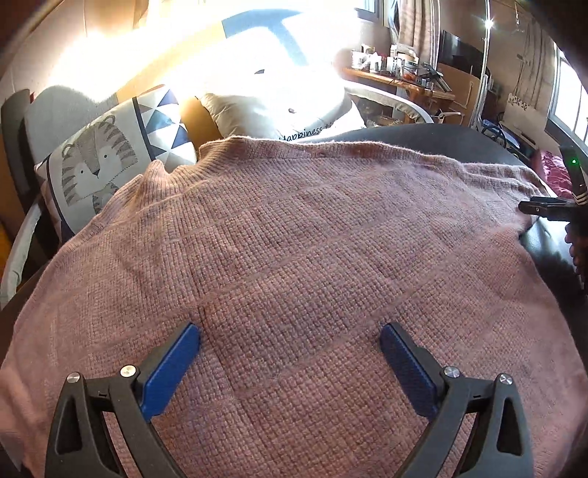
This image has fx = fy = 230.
I want the one farther from the camera, the point at (268,253) or the point at (201,93).
Answer:
The point at (201,93), it's more distant.
What distance is there between the point at (268,253) and the point at (295,278), in mm?
Answer:
Around 27 mm.
Now find how far the point at (186,391) is from the point at (141,154). Report lengths in mm.
Answer:
Straight line: 593 mm.
Give the depth of the point at (295,278) relative to the camera. Report lengths in mm.
Answer:
Around 137 mm.
